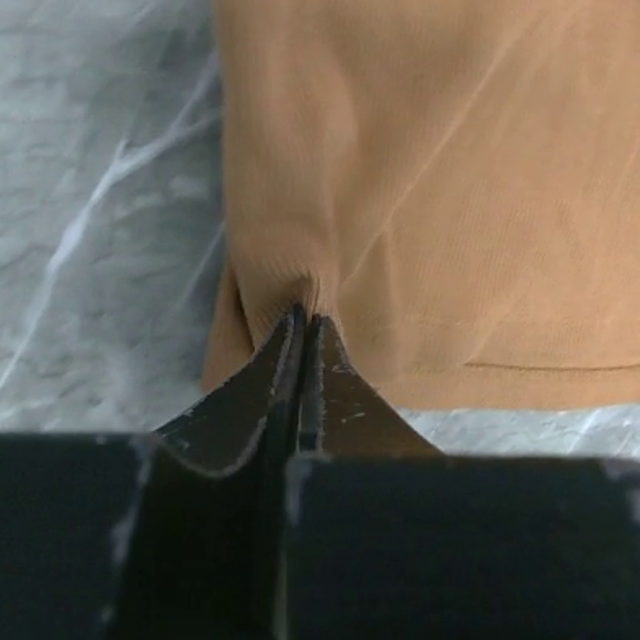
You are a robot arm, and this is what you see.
fingertips to the tan cloth at <542, 141> under 8 inches? Write 1 for yes and 0 for no.

1

